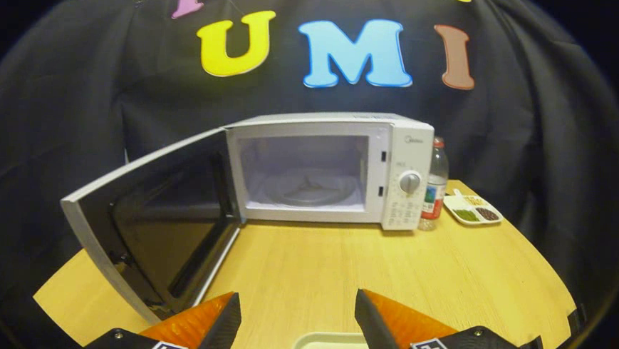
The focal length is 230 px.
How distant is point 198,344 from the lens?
0.064m

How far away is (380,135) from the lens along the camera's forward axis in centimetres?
39.9

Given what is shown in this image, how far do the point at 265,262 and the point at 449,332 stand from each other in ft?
1.163

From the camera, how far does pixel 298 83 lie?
73.0 centimetres

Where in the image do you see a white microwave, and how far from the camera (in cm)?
[402,152], 37.6 cm

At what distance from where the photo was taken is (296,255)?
1.296ft

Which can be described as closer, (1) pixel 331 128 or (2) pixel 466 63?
(1) pixel 331 128

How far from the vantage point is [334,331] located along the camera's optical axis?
228 millimetres

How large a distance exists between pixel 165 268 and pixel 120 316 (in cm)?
18.7

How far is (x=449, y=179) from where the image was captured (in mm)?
738

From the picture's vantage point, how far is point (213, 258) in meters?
0.338

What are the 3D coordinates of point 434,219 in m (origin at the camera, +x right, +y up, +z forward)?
(0.271, -0.101, 0.442)

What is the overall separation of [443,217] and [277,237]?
0.398m

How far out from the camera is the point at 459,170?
72.0cm

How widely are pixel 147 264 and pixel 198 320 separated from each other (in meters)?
0.158

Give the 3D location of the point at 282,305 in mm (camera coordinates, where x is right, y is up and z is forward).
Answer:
(-37, -209, 278)

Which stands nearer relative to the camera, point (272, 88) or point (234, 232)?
point (234, 232)

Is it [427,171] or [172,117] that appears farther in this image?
[172,117]

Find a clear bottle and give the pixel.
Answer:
(436,184)
